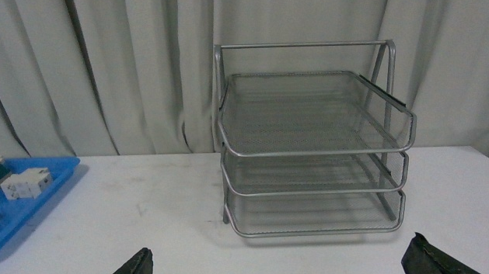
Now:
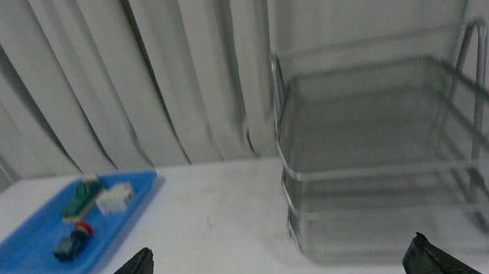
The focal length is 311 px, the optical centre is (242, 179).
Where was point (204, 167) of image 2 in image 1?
[134, 158]
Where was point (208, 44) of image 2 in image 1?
[151, 28]
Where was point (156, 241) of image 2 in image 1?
[77, 227]
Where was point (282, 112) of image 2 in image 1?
[223, 99]
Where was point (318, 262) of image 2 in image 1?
[251, 245]
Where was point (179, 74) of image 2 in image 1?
[116, 56]
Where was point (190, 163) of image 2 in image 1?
[118, 154]
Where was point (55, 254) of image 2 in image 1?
out of view
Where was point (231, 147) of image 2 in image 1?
[164, 139]
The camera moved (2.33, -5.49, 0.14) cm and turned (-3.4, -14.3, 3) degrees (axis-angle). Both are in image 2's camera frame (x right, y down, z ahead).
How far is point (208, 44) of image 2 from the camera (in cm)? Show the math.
Match in image 1: (151, 28)
Lens distortion: small
With the camera's turn undone = (151, 28) rotated by (3.4, 14.3, -3) degrees = (222, 15)
Shift in y = 15 - 44 = -29 px
Pixels from centre = 15 - 179 = -164 px
Depth = (focal length * move down - pixels from centre * move ahead) / shift = (311 * (-5.49) - (-164) * 0.14) / (-29) = (-1707.39 - (-22.96)) / (-29) = -1684.43 / (-29) = 58.1 cm
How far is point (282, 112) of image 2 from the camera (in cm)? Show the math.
Match in image 1: (223, 99)
Lens distortion: small
With the camera's turn undone = (223, 99) rotated by (3.4, 14.3, -3) degrees = (297, 77)
Shift in y = 77 - 112 = -35 px
Pixels from centre = 77 - 179 = -102 px
Depth = (focal length * move down - pixels from centre * move ahead) / shift = (311 * (-5.49) - (-102) * 0.14) / (-35) = (-1707.39 - (-14.28)) / (-35) = -1693.11 / (-35) = 48.4 cm
